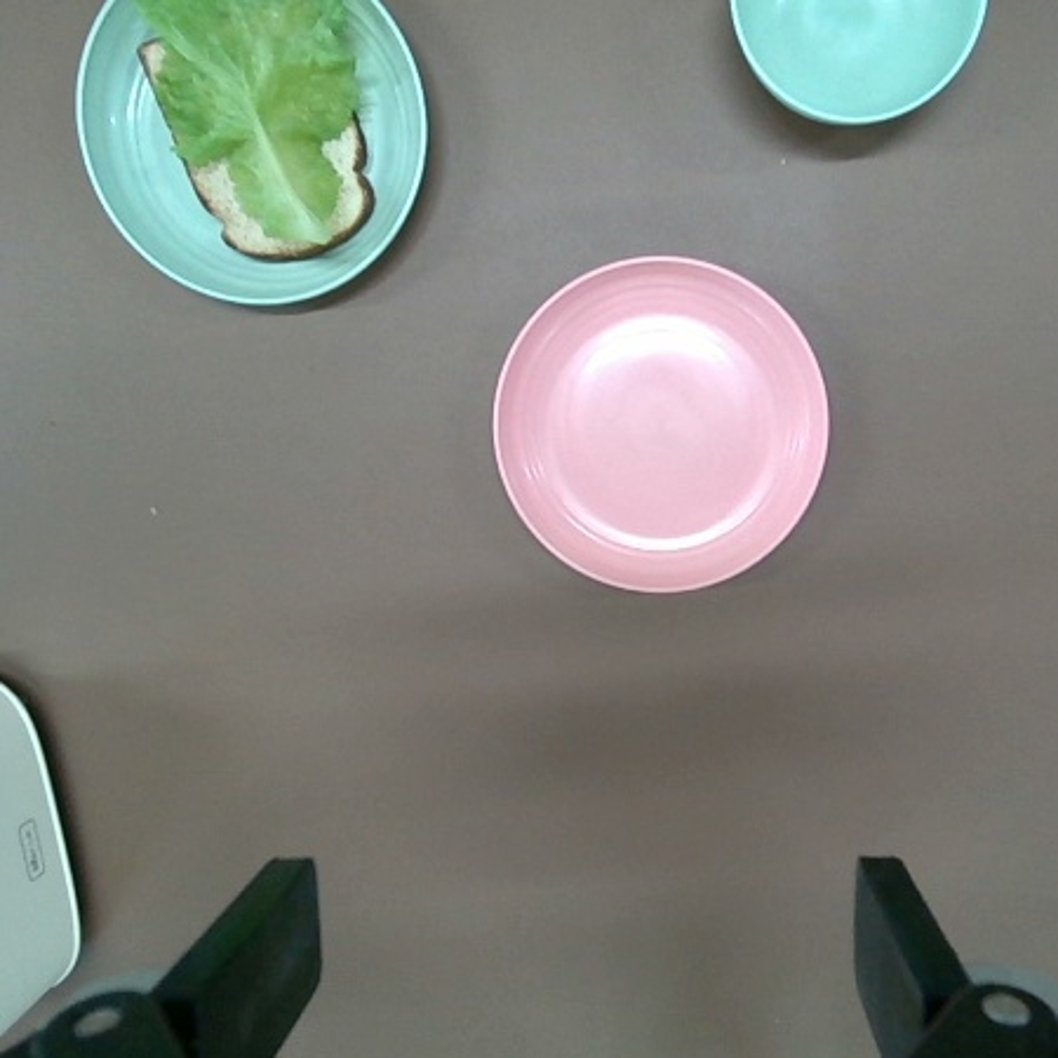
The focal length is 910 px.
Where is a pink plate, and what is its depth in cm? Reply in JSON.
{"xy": [664, 396], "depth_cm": 55.7}
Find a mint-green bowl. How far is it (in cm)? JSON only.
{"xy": [852, 41], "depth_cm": 51.8}
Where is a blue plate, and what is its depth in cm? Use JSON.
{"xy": [139, 182], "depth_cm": 53.1}
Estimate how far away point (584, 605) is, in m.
0.58
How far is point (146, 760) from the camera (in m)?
0.60
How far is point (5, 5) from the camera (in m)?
0.53
